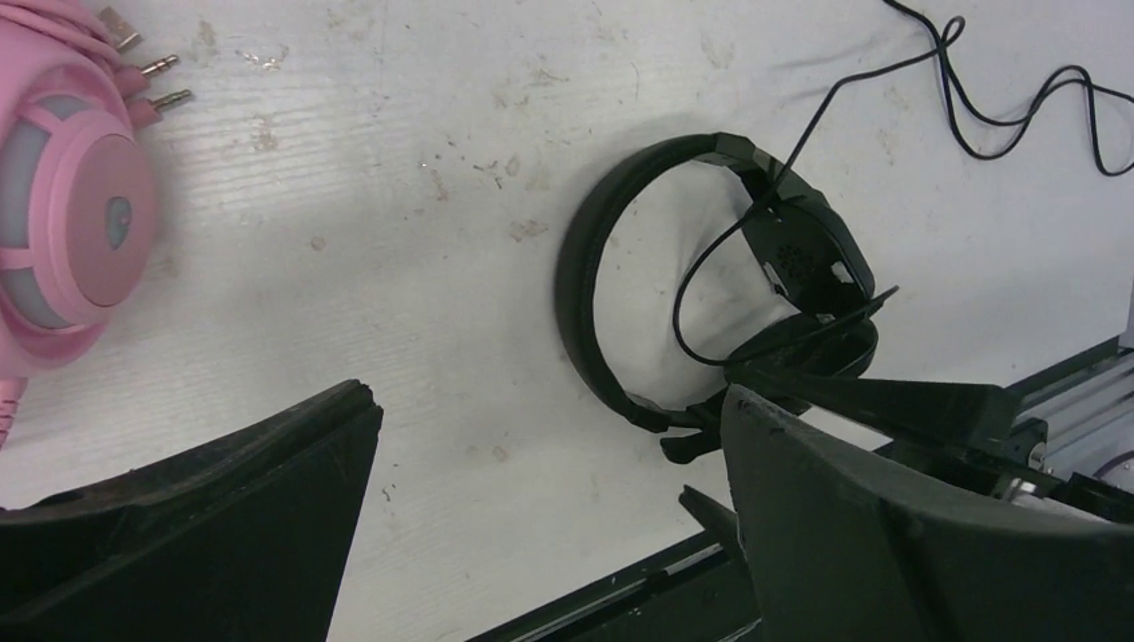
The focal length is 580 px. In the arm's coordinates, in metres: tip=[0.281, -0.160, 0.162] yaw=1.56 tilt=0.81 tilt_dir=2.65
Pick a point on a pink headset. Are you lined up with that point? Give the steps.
Pink headset: at (76, 174)
Where the gripper would land, going straight down: (421, 309)
Gap right in the picture ≈ -0.109 m
Gap up in the picture ≈ 0.056 m
Picture right, in the arm's axes = (cos(yaw), sin(yaw)) = (cos(1.56), sin(1.56)) = (0.011, 1.000)
Picture up, in the arm's axes = (-sin(yaw), cos(yaw)) = (-1.000, 0.011)
Move = gap right × picture right + gap up × picture up = -0.109 × (0.011, 1.000) + 0.056 × (-1.000, 0.011) = (-0.057, -0.108) m
Goal = tip + move = (0.281, -0.160) + (-0.057, -0.108) = (0.224, -0.268) m
Length of the move = √((-0.057)² + (-0.108)²) = 0.122 m
Lined up (within 0.02 m)? 0.122 ≥ 0.02, so no
